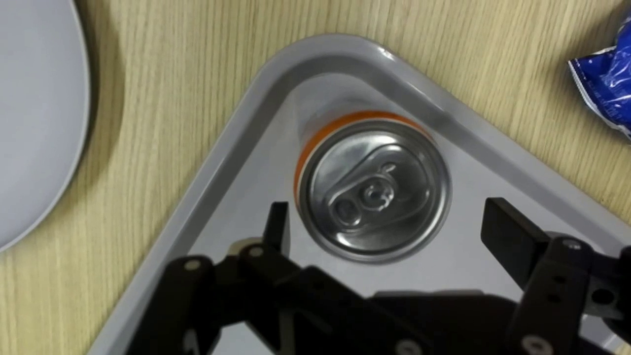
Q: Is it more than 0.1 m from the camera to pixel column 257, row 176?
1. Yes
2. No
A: 1.
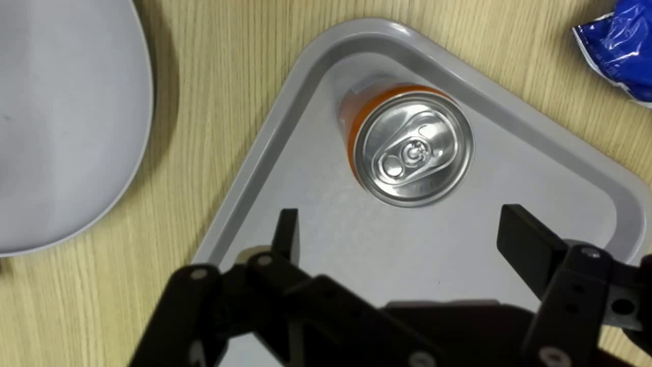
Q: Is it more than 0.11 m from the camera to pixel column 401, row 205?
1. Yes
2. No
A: 1.
